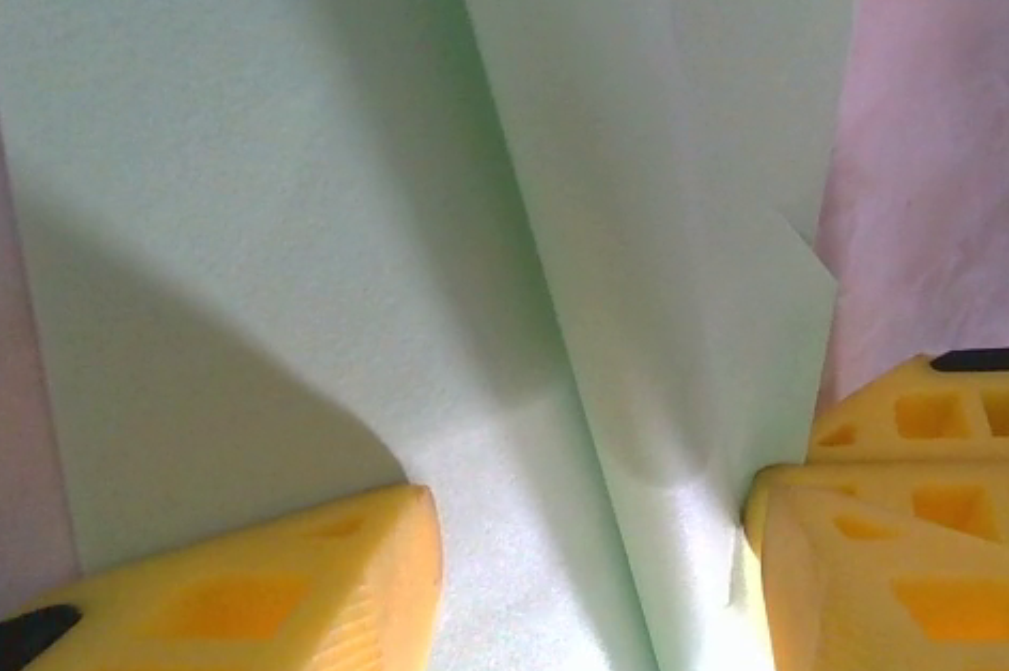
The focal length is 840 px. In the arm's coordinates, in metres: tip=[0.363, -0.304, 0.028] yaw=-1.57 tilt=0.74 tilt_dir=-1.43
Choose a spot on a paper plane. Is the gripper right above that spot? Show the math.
Paper plane: at (240, 127)
Where the gripper would land: (526, 472)
Error right in the image ≈ -0.028 m
Error up in the image ≈ 0.048 m
Image right, in the arm's axes = (cos(yaw), sin(yaw)) = (cos(-1.57), sin(-1.57)) = (0.001, -1.000)
Image up, in the arm's axes = (-sin(yaw), cos(yaw)) = (1.000, 0.001)
Move = error right × image right + error up × image up = -0.028 × (0.001, -1.000) + 0.048 × (1.000, 0.001) = (0.048, 0.028) m
Goal = tip + move = (0.363, -0.304) + (0.048, 0.028) = (0.411, -0.276) m
Length of the move = √(0.048² + 0.028²) = 0.056 m
Lined up (within 0.02 m)? 0.056 ≥ 0.02, so no
